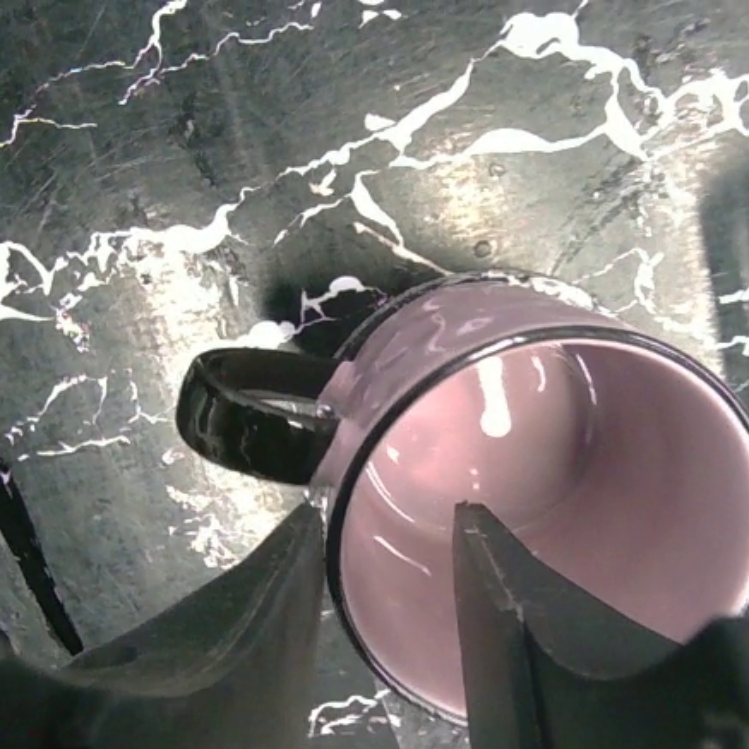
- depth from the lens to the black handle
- 14.2 cm
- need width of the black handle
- 3.2 cm
